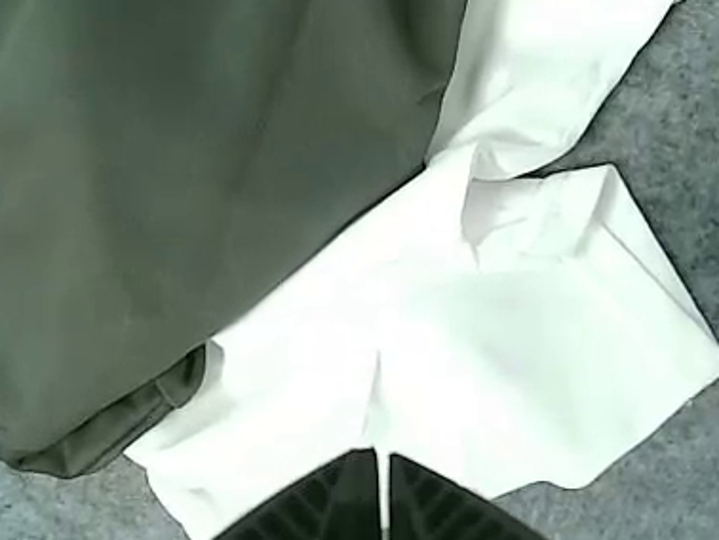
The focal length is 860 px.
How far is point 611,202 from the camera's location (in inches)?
9.71

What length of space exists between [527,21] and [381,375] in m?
0.107

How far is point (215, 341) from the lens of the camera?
251 millimetres

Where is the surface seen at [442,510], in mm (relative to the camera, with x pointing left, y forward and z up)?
(-11, 116, -33)

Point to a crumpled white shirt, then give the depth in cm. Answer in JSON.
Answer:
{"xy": [470, 343], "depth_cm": 23.5}

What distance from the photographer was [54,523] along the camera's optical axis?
11.38 inches

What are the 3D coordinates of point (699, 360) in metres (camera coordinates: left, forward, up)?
(-0.098, 0.241, -0.026)

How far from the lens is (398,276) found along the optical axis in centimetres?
22.7

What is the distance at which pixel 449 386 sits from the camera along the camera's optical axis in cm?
23.6

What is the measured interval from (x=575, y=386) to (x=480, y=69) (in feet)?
0.311

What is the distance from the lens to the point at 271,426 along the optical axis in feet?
0.827

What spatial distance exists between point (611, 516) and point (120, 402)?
14.8 cm

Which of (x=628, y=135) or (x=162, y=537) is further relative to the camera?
(x=162, y=537)

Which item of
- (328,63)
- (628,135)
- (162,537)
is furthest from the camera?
(162,537)

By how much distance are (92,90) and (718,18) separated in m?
0.174

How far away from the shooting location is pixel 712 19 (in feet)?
0.811

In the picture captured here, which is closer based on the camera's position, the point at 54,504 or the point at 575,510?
the point at 575,510

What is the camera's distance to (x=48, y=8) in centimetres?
22.9
